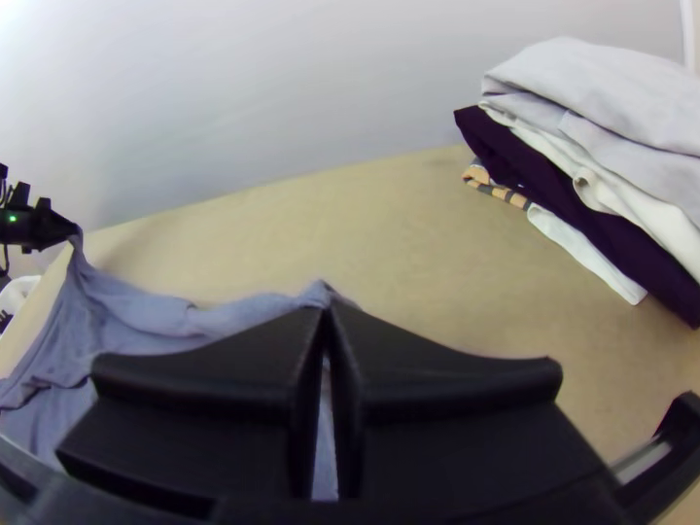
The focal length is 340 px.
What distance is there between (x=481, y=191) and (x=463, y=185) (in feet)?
0.086

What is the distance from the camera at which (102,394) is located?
37 mm

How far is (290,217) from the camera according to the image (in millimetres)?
405

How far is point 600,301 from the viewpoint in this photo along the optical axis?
7.82 inches

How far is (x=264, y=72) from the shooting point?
1.461ft

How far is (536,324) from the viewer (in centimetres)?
21.1

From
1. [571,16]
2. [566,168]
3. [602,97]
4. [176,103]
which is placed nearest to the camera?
[602,97]

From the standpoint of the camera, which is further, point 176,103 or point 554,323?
point 176,103

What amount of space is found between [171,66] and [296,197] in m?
0.335

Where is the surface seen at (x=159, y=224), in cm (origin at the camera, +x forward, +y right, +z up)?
(52.0, -33.5, 6.1)

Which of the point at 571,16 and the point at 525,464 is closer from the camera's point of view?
the point at 525,464

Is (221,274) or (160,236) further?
(160,236)

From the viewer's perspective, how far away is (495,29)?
362mm

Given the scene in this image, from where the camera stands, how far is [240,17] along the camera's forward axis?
37.8cm

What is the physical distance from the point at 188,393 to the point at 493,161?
0.324 metres

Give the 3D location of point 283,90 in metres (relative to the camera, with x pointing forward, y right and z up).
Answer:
(0.467, -0.103, 0.268)

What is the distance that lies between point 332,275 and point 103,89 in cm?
59.8

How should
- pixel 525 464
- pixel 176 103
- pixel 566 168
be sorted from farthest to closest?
pixel 176 103
pixel 566 168
pixel 525 464

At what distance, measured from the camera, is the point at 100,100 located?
47.4 centimetres

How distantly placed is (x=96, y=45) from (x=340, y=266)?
2.025ft

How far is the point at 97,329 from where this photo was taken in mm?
323

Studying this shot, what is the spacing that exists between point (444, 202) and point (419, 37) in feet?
0.854

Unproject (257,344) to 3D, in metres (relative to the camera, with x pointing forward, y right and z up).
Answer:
(0.062, -0.018, -0.016)
